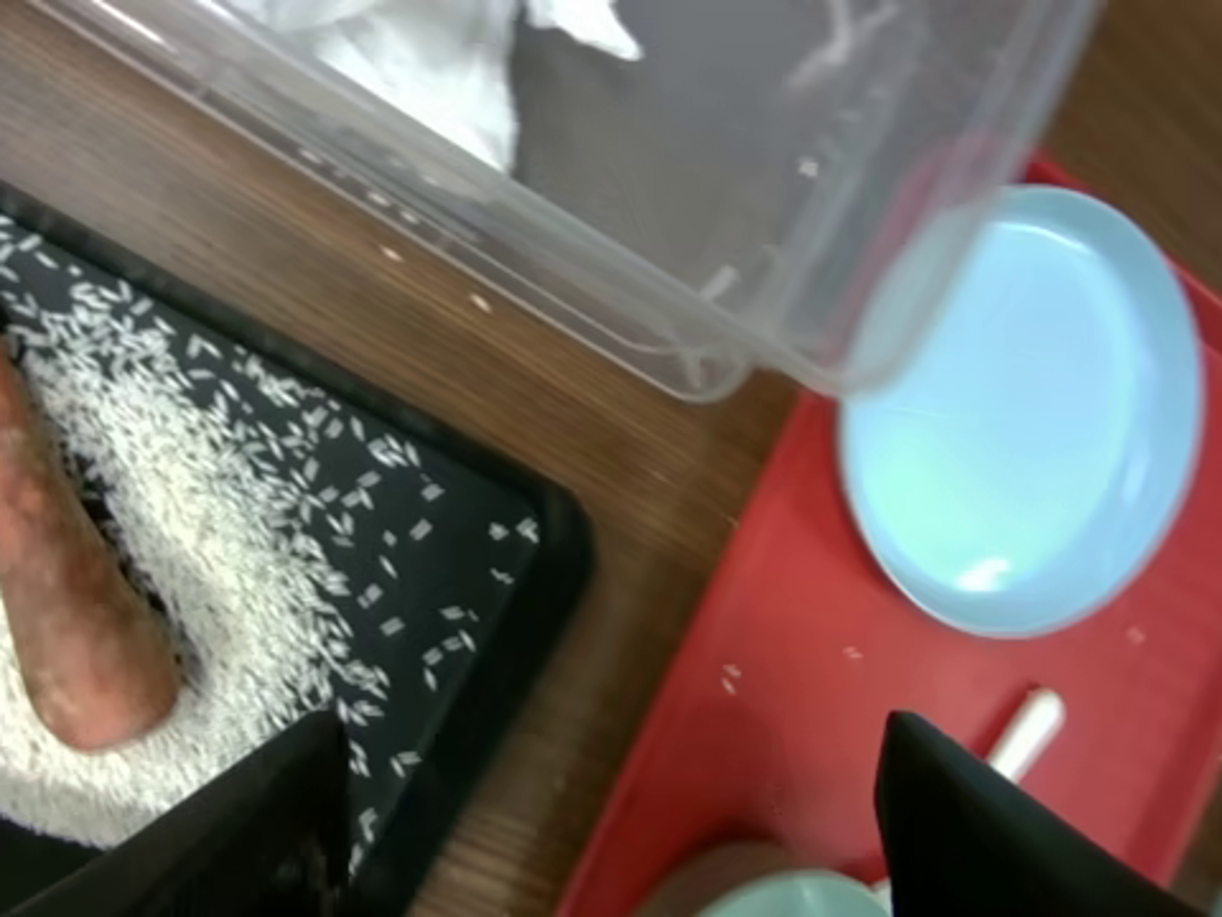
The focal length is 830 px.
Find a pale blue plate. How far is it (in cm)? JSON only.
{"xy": [1017, 449], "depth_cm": 36.0}
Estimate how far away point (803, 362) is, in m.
0.212
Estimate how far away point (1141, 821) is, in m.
0.415
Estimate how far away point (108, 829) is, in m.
0.267
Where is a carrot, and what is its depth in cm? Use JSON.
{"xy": [90, 635], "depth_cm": 23.0}
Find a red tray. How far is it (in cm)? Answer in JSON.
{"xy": [813, 653], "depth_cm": 34.3}
